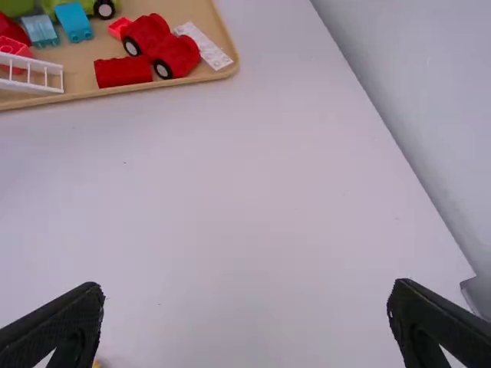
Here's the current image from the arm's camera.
can u tell if the wooden tray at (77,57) is left or right of gripper left
does the tool need to go right to center on the white ladder nope
how do i move the hand so it points straight at the block at (70,14), left/right and up/down
(Unit: cm) left by 22.5 cm, up by 10.5 cm
Please report the up or down distance, in the wrist camera image, between the gripper's pointing line and the wooden tray. (Unit: cm) up by 5.7 cm
In the direction the gripper is pointing, how far off is the block at (70,14), in cm? 36.4 cm
How far is it, along the gripper's heading, from the fingertips to the wooden tray, in cm? 34.7 cm
How far ahead along the tool axis is the white ladder from the TCP, in cm? 28.6 cm
